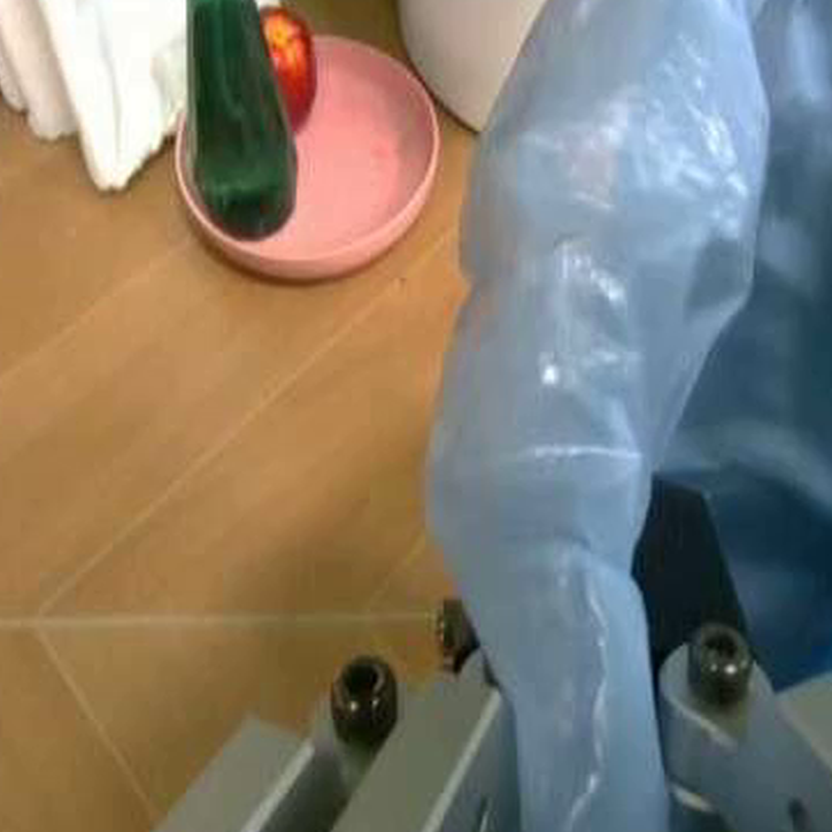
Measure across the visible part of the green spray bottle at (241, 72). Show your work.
Physical size ≈ 5.9 cm
Opposite edges: (186, 80), (273, 68)
Size in pixels = √((273 − 186)² + (80 − 68)²) = 88 px
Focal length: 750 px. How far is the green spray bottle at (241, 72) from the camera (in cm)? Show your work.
Distance = focal length × physical size / size in pixels = 750 × 5.9 / 88 = 50.3 cm
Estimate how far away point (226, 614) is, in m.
0.458
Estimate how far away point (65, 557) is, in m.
0.463
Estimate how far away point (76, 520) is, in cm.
47.4
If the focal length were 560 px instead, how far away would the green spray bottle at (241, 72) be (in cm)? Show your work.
Distance = focal length × physical size / size in pixels = 560 × 5.9 / 88 = 37.5 cm
